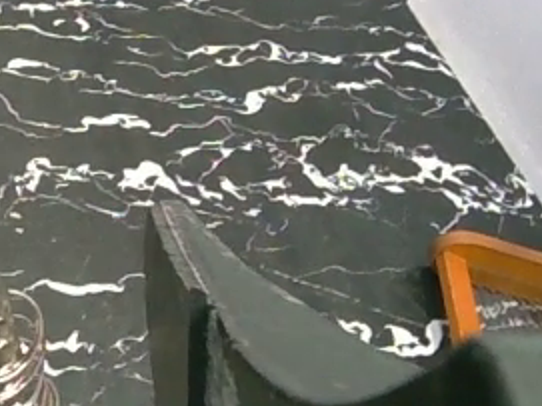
* **farther one between the spot at pixel column 181, row 165 and the spot at pixel column 181, row 363:** spot at pixel column 181, row 165
* **Euclidean the spot at pixel column 181, row 165–the spot at pixel column 181, row 363 (inches):** 20.9
* **the spot at pixel column 139, row 225 vs the spot at pixel column 447, row 383 farther:** spot at pixel column 139, row 225
